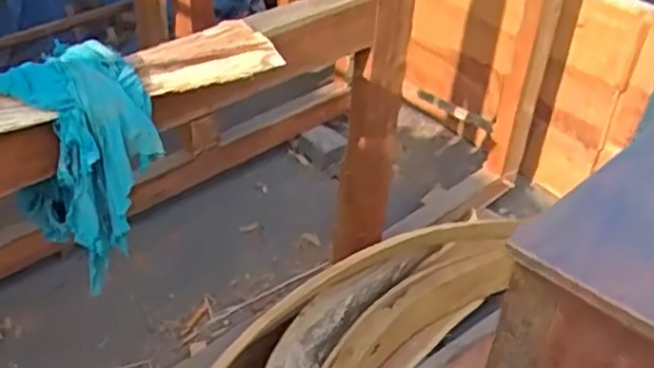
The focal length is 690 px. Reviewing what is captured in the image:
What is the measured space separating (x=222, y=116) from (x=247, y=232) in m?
0.406

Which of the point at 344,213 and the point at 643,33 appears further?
the point at 643,33

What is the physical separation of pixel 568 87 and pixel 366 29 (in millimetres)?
1186

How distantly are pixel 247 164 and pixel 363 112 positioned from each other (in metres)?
1.078

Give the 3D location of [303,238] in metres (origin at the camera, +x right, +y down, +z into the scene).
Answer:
(-0.079, 0.180, 2.284)

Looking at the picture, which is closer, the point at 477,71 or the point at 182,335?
the point at 182,335

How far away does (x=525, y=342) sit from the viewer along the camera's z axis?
47.8cm

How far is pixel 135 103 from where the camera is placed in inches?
38.34

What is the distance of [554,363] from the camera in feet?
1.540

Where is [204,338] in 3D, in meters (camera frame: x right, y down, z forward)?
(-0.339, 0.425, 1.887)

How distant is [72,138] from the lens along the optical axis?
0.931 meters

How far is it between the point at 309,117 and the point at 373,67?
4.026ft

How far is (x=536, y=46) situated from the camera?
2001 mm

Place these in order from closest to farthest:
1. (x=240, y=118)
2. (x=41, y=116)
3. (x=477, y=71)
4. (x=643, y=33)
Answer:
(x=41, y=116) → (x=643, y=33) → (x=240, y=118) → (x=477, y=71)

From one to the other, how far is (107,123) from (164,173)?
1.403 m

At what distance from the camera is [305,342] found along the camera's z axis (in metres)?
1.573

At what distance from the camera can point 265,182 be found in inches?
94.78

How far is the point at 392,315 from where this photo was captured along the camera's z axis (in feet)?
5.455

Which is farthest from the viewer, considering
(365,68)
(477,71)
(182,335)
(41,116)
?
(477,71)

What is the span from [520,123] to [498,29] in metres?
0.460

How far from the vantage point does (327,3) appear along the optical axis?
1.250 m

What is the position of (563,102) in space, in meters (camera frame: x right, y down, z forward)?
(0.767, -0.266, 2.281)

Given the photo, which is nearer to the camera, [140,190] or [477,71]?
[140,190]
